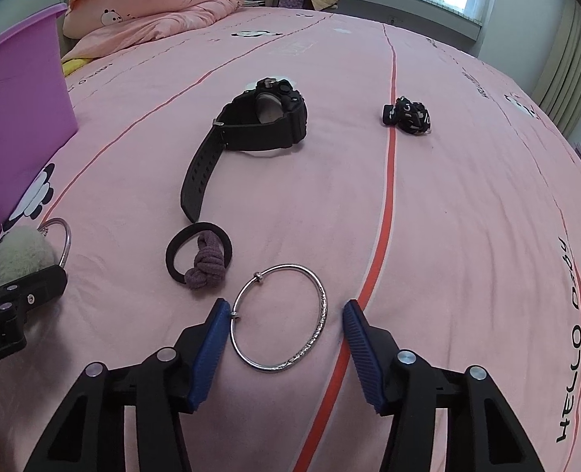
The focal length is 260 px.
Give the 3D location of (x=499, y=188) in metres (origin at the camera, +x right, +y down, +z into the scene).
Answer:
(0.202, -0.049, 0.182)

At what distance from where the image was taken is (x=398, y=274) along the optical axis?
12.8cm

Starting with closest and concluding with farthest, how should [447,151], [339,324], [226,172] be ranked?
[339,324] → [226,172] → [447,151]

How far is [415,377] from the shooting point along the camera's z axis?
0.202 ft

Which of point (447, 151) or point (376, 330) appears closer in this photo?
point (376, 330)

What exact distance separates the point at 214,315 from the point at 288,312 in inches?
1.36

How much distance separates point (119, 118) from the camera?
0.228m

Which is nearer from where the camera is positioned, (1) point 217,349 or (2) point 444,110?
(1) point 217,349

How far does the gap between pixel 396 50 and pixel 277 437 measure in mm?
743

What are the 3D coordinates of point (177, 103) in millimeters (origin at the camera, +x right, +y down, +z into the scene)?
(-126, -151, 238)

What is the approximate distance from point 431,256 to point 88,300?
0.203 m

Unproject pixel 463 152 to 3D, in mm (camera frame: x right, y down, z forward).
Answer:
(180, -89, 210)

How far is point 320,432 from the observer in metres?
0.083

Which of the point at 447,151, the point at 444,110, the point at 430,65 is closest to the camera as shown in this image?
the point at 447,151

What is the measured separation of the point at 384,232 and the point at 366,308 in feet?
0.163

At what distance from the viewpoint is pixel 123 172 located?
0.169 m

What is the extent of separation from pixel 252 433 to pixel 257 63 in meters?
0.421

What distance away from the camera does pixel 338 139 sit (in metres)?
0.199

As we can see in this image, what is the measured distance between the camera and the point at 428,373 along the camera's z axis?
6.3cm

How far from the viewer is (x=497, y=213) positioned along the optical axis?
161 millimetres

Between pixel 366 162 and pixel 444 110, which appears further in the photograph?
pixel 444 110

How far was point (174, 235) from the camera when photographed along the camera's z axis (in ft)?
0.448

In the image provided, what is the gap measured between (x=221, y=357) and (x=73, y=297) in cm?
10.2
